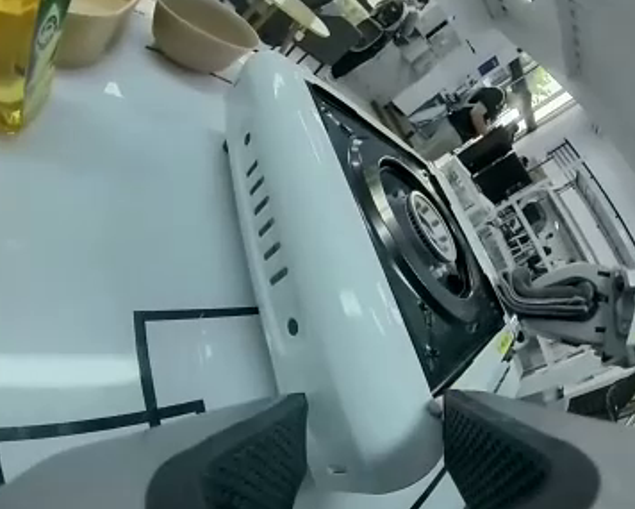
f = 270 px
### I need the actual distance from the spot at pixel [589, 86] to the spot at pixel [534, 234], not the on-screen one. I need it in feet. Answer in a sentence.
As the crow flies, the spot at pixel [589, 86] to the spot at pixel [534, 234] is 8.5 feet.

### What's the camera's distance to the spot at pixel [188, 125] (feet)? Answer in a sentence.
The spot at pixel [188, 125] is at a depth of 0.7 feet.

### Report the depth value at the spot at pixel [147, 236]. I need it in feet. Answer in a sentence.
Seen from the camera, the spot at pixel [147, 236] lies at a depth of 0.5 feet.

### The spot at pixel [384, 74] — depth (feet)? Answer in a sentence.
Measured from the camera, the spot at pixel [384, 74] is 13.2 feet away.

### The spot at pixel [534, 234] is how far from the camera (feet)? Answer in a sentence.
Seen from the camera, the spot at pixel [534, 234] lies at a depth of 8.4 feet.

